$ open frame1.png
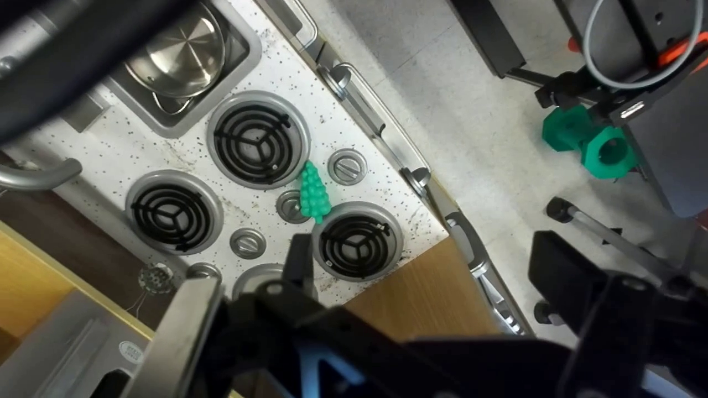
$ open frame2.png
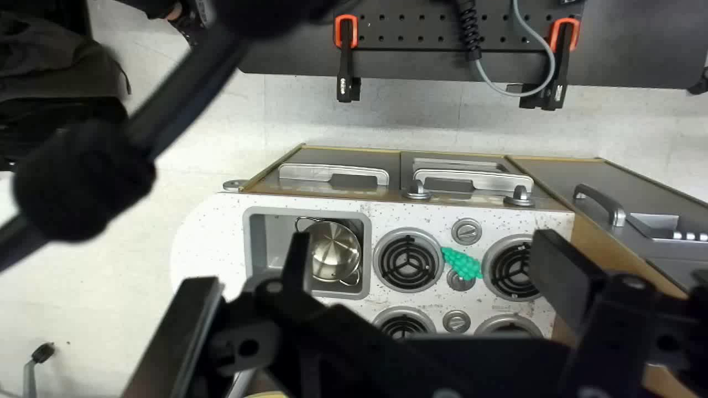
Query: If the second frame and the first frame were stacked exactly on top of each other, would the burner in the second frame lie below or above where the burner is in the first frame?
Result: Below.
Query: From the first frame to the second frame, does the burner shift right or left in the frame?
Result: Right.
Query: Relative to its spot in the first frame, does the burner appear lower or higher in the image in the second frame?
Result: Lower.
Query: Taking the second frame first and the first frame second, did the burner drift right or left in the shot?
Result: Left.
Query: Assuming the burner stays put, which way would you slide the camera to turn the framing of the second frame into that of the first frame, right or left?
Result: Right.
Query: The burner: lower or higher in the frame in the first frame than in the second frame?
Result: Higher.
